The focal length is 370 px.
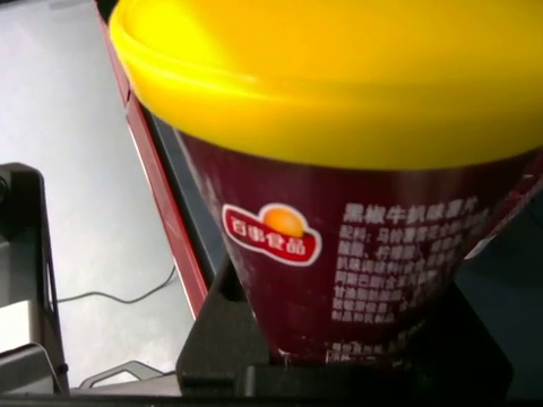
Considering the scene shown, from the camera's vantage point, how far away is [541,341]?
252mm

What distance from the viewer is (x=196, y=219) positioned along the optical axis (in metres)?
0.33

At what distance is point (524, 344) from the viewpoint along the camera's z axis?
253mm

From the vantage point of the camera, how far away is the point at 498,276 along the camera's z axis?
28.0 centimetres

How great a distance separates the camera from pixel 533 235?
291mm
